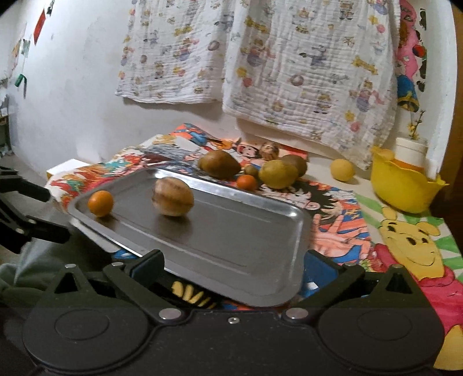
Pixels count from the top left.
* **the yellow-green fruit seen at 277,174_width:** 0.066 meters.
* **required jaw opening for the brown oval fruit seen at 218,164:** 0.064 meters.
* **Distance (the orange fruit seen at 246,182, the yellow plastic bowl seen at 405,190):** 0.326 meters.
